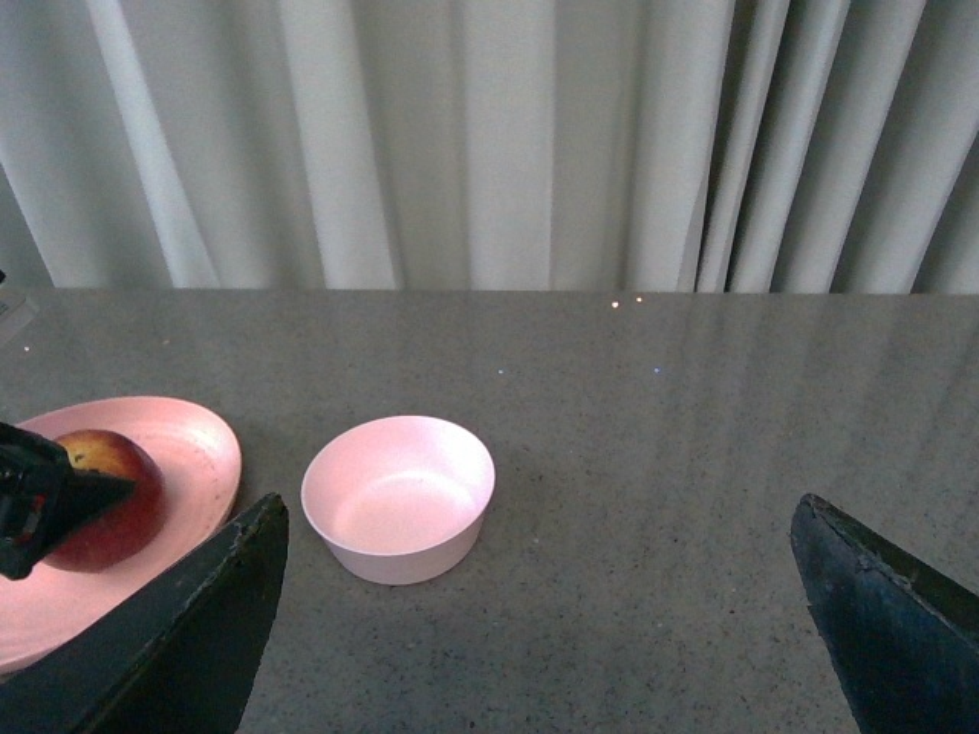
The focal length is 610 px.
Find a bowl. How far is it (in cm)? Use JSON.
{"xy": [395, 493], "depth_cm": 43.2}
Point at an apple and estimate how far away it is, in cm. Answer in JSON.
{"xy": [117, 534], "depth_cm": 36.6}
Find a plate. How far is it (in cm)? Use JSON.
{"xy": [46, 607], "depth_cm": 35.3}
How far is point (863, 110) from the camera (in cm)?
57.0
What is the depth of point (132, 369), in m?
0.583
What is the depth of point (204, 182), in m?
0.657
